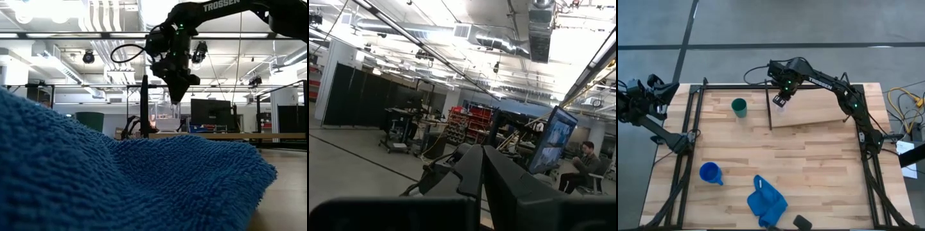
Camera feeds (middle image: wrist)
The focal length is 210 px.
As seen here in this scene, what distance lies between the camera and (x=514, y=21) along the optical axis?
3667 mm

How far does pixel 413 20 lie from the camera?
4.507m

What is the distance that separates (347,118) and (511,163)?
5.848m

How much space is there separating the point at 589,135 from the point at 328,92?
21.118ft

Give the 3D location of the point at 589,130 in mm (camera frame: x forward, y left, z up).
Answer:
(5244, -3250, -370)

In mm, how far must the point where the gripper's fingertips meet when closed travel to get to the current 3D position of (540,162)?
1262

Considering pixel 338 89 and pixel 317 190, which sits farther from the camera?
pixel 338 89

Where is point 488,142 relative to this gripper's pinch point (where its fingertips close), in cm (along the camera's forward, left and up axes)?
(142.5, -18.5, -17.7)

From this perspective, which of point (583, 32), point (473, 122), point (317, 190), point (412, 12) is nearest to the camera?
point (317, 190)

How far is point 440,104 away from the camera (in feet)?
19.048

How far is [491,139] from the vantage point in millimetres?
1537

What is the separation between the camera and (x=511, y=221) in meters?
0.062

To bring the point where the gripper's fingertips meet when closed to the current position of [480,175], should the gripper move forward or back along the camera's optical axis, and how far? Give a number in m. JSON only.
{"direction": "back", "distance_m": 0.037}

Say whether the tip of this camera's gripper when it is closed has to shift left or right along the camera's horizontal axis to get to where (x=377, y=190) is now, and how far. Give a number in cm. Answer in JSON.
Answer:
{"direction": "left", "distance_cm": 115.1}

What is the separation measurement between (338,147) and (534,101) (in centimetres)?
468.8

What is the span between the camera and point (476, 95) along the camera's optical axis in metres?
5.760

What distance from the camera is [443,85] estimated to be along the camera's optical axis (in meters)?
5.827

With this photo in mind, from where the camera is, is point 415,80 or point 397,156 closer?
point 397,156

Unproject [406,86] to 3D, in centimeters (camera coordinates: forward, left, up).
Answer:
(575.8, 157.0, 80.4)

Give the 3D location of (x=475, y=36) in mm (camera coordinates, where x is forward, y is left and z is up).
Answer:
(4035, -254, 1534)

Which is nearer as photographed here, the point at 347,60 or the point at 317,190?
the point at 317,190

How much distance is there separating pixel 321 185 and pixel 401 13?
3.518 meters

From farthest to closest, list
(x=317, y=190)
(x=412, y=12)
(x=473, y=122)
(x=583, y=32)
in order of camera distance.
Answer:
(x=473, y=122)
(x=412, y=12)
(x=583, y=32)
(x=317, y=190)

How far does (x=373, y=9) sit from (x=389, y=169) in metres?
3.048

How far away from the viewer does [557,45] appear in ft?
12.970

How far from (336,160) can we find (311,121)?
232.7 centimetres

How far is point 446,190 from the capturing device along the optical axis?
6.1 cm
